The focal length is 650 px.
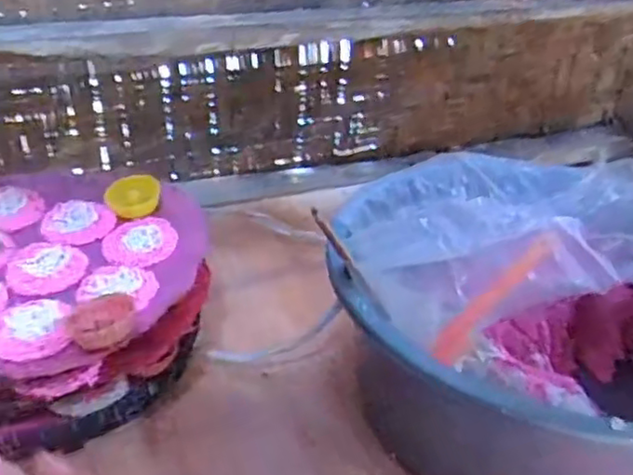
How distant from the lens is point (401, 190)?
718mm

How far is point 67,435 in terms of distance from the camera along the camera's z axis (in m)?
0.56

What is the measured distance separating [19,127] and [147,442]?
0.61 m

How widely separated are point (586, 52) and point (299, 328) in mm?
962

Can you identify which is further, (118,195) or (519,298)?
(118,195)

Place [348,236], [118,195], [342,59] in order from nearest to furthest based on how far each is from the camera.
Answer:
[348,236]
[118,195]
[342,59]

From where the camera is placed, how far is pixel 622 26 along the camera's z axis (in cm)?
127.9

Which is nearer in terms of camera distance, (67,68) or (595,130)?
(67,68)

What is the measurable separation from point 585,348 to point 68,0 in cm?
85.4

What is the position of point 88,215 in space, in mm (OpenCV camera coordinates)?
(-255, -24, 720)

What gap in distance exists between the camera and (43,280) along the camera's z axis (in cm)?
63.1

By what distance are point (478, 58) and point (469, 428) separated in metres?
0.85

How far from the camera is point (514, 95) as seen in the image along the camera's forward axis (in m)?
1.35

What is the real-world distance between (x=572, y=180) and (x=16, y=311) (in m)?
0.57

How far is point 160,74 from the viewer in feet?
3.39

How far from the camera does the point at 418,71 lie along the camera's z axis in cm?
120.1

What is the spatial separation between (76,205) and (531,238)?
490 mm

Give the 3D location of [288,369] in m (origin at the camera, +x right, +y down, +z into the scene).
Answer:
(-0.030, 0.140, 0.691)

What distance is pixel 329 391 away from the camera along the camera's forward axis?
2.211 feet

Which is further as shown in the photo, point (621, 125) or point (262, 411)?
point (621, 125)

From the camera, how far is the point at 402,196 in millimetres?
715

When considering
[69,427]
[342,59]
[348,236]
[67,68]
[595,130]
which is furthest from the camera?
[595,130]

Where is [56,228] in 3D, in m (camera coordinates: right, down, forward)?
(-0.283, -0.010, 0.698)
